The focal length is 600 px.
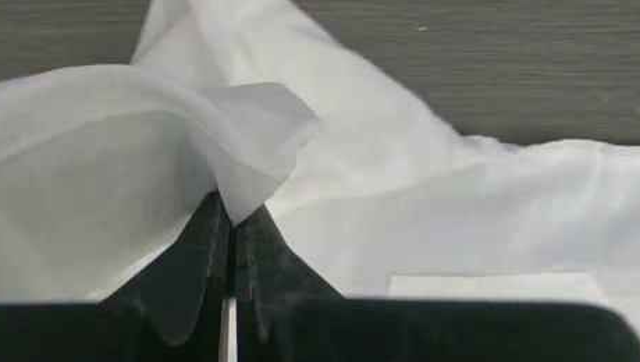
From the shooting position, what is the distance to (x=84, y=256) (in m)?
0.155

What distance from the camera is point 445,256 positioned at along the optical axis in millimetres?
315

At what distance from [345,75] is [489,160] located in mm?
85

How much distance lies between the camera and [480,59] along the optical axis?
0.332 metres

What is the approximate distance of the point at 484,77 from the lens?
0.332 metres

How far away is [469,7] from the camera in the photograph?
332 millimetres

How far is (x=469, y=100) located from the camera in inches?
12.97

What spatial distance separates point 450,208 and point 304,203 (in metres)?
0.075

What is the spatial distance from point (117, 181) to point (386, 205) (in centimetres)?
18.0

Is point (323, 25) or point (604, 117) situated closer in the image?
point (323, 25)

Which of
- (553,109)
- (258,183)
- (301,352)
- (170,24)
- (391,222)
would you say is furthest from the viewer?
(553,109)

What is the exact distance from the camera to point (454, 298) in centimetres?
31.5

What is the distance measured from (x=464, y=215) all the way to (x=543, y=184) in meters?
0.045

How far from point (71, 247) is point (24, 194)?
0.019 m

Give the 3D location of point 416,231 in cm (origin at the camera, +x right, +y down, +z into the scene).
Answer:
(4.7, 2.5, 31.2)

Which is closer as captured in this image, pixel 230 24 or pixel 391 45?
pixel 230 24

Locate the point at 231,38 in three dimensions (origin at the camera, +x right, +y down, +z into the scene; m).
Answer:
(-0.043, -0.070, 0.288)

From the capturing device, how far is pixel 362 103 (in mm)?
300

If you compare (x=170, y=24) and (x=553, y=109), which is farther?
(x=553, y=109)

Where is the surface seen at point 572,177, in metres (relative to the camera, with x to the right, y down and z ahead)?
(0.128, -0.003, 0.329)

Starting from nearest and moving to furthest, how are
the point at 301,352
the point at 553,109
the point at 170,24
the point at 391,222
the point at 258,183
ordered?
the point at 301,352 < the point at 258,183 < the point at 170,24 < the point at 391,222 < the point at 553,109

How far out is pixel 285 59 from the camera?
0.295 m

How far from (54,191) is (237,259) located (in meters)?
0.076
